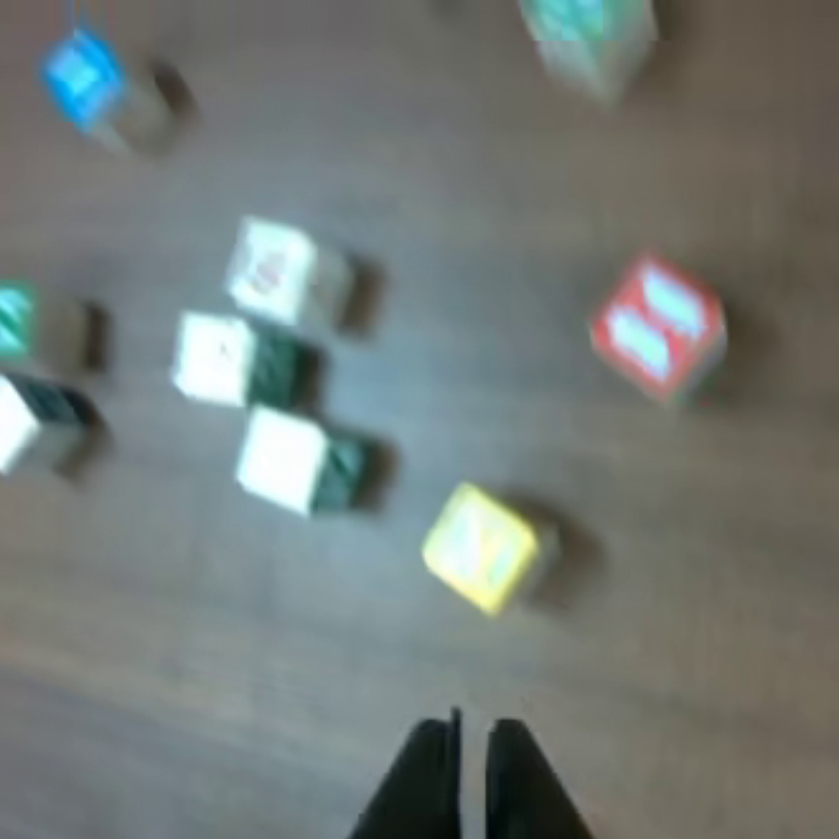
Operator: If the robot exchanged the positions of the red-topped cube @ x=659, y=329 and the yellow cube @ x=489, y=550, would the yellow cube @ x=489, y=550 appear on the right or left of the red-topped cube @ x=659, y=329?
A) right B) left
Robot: A)
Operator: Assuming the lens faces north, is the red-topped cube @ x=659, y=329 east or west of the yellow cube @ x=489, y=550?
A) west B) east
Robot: B)
